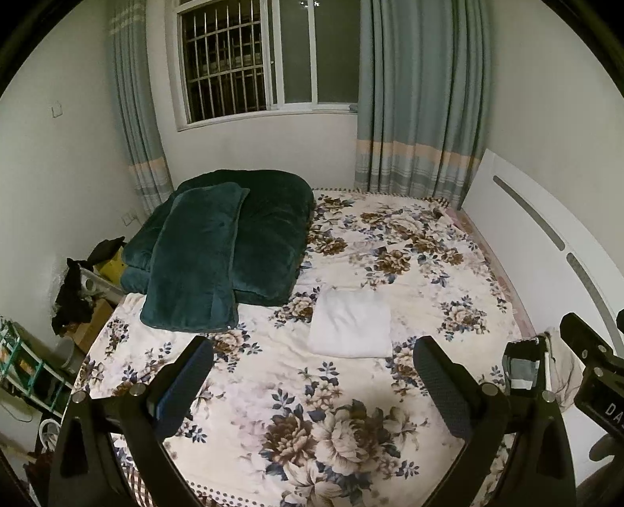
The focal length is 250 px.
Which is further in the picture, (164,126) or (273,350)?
(164,126)

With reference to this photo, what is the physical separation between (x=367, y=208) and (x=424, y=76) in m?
0.93

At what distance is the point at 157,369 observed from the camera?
1.968ft

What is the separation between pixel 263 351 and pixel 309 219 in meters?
0.65

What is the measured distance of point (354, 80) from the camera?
1.29 m

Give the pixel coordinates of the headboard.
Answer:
[549,219]

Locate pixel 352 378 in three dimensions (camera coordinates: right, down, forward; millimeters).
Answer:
(116, 351, 612)

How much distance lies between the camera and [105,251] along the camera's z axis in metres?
1.25

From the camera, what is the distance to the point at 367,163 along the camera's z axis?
1454 mm

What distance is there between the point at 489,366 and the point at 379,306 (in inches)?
17.81

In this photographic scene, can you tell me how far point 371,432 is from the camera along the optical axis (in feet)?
1.60

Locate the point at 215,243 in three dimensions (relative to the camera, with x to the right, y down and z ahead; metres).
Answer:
(-0.350, -0.038, 0.834)

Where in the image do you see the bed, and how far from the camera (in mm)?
(449,275), 897 mm

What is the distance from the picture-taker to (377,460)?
0.42 meters

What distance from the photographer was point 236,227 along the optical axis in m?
0.90

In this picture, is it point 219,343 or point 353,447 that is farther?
point 219,343

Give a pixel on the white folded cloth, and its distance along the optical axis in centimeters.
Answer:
[350, 324], 71.0 centimeters

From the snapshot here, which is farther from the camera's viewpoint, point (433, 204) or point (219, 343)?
point (433, 204)

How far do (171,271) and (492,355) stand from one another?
1.17m

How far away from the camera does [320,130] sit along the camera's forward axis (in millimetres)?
1436
